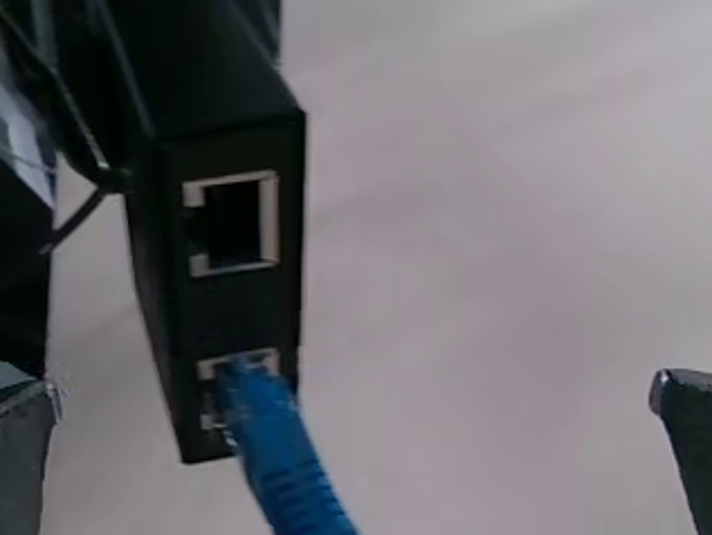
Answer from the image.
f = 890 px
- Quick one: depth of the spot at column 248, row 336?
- Approx. 123 millimeters
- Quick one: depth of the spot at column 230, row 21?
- Approx. 120 millimeters
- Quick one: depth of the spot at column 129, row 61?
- Approx. 112 millimeters
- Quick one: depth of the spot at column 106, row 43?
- Approx. 118 millimeters
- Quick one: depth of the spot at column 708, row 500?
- Approx. 93 millimeters
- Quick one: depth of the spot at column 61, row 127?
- Approx. 128 millimeters
